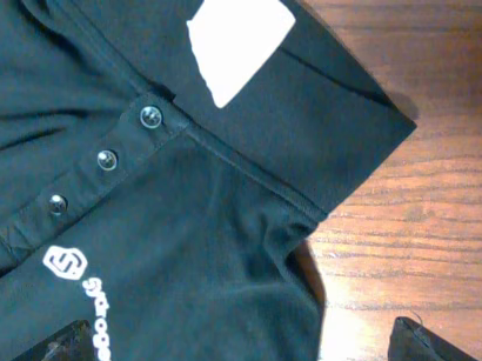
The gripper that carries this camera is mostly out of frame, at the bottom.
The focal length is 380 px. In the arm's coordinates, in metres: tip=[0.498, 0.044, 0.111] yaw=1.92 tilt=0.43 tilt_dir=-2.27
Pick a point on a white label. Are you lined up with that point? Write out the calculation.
White label: at (238, 28)
Going straight down, the gripper lands at: (286, 263)
Gap right in the picture ≈ -0.027 m
Gap up in the picture ≈ 0.124 m
Picture right, in the arm's axes = (cos(yaw), sin(yaw)) = (cos(1.92), sin(1.92)) = (-0.342, 0.940)
Picture up, in the arm's axes = (-sin(yaw), cos(yaw)) = (-0.940, -0.342)
Move = gap right * picture right + gap up * picture up = -0.027 * (-0.342, 0.940) + 0.124 * (-0.940, -0.342) = (-0.107, -0.068) m
New position = tip + move = (0.498, 0.044) + (-0.107, -0.068) = (0.391, -0.024) m
Distance to move = sqrt((-0.107)^2 + (-0.068)^2) = 0.127 m
Lined up (within 0.02 m)? 0.127 >= 0.02, so no
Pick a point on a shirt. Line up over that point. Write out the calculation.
Shirt: at (92, 199)
Going straight down, the gripper lands at: (286, 263)
Gap right in the picture ≈ -0.114 m
Gap up in the picture ≈ 0.033 m
Picture right, in the arm's axes = (cos(yaw), sin(yaw)) = (cos(1.92), sin(1.92)) = (-0.342, 0.940)
Picture up, in the arm's axes = (-sin(yaw), cos(yaw)) = (-0.940, -0.342)
Move = gap right * picture right + gap up * picture up = -0.114 * (-0.342, 0.940) + 0.033 * (-0.940, -0.342) = (0.008, -0.118) m
New position = tip + move = (0.498, 0.044) + (0.008, -0.118) = (0.506, -0.074) m
Distance to move = sqrt(0.008^2 + (-0.118)^2) = 0.118 m
Already lined up (within 0.02 m)? 0.118 >= 0.02, so no
